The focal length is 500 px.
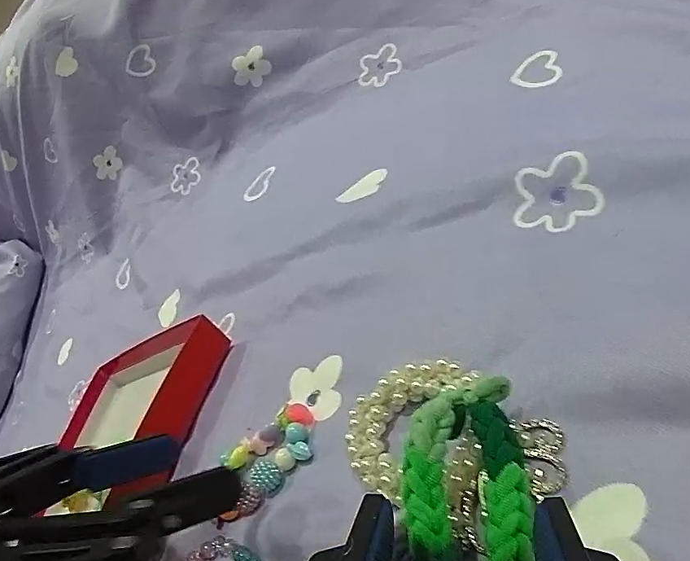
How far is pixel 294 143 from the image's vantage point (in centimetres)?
43.2

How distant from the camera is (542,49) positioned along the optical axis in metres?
0.31

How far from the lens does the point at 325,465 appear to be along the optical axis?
19.3 centimetres

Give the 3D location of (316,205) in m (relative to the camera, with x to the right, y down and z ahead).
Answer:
(-0.020, -0.052, 0.347)

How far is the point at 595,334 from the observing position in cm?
15.4

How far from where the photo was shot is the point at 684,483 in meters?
0.10

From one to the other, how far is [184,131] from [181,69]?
0.228 feet

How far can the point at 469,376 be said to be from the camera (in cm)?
17.1

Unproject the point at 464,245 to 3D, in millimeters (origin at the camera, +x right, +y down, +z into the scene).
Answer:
(54, -17, 228)

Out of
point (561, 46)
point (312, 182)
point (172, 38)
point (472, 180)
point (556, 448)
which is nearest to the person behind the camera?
point (556, 448)

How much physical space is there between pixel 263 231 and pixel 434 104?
6.13 inches

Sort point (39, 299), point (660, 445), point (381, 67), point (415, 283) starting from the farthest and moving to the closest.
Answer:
point (39, 299)
point (381, 67)
point (415, 283)
point (660, 445)

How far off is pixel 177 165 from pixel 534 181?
430mm

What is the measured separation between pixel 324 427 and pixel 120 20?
52.3 cm

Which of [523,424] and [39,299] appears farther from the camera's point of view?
[39,299]

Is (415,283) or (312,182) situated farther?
(312,182)

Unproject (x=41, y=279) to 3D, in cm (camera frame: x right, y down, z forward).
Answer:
(-55.5, -3.0, 79.0)

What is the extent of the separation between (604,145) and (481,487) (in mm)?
164

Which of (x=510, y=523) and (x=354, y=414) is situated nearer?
(x=510, y=523)

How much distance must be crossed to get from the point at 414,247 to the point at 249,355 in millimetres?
117

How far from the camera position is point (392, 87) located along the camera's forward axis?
38.8cm

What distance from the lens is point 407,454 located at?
0.445 ft

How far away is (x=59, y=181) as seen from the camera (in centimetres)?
63.4
